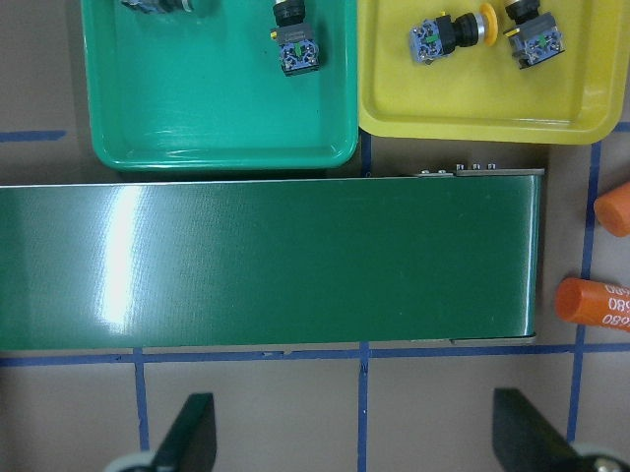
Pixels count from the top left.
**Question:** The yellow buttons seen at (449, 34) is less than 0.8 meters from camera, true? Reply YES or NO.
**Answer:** YES

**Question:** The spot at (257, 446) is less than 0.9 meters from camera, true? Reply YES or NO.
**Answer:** YES

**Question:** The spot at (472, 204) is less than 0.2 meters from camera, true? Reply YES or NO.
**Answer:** NO

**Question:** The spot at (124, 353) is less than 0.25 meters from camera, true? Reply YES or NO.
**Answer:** NO

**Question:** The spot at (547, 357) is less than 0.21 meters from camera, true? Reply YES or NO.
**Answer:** NO

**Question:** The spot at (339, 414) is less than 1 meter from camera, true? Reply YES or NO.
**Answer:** YES

